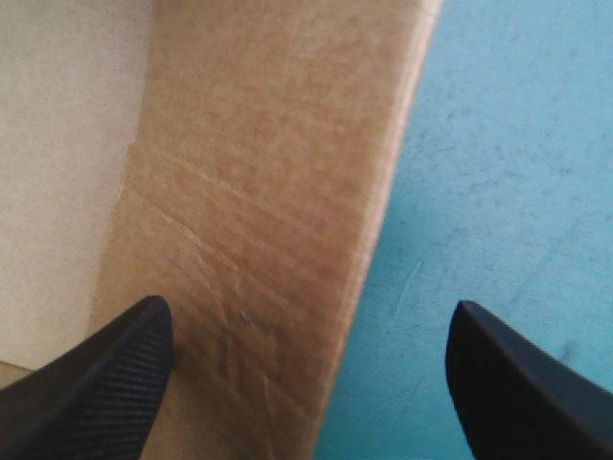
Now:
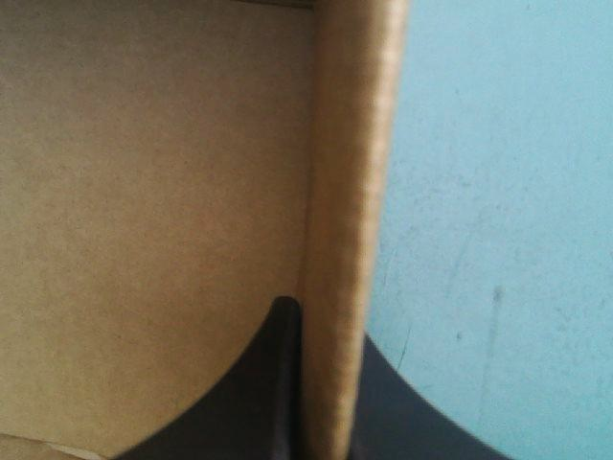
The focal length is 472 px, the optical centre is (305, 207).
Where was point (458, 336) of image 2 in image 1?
hidden
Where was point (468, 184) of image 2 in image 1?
[570, 171]
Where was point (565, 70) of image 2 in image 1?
out of view
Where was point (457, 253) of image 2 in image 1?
[520, 281]
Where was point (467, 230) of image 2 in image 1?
[547, 247]
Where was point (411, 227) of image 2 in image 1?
[455, 229]
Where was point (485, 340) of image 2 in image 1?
hidden
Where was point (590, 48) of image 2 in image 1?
out of view
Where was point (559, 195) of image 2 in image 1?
out of view
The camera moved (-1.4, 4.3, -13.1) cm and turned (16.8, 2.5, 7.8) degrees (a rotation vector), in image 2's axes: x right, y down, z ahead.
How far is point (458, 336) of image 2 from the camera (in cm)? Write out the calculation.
Match in image 1: hidden, so can't triangulate
Depth by eye ~ 30.4 cm
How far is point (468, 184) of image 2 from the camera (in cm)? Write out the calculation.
Match in image 1: (570, 171)
Lens distortion: small
Without the rotation = (570, 171) rotated by (-16.8, -2.5, -7.8) degrees = (548, 276)
Disparity in y = 276 - 184 = 92 px
Pixels from centre = 276 - 207 = 69 px
Depth = (focal length * move down - pixels from centre * move ahead) / disparity = (472 * 4.3 - 69 * (-13.1)) / 92 = (2029.6 - (-903.9)) / 92 = 2933.5 / 92 = 31.9 cm
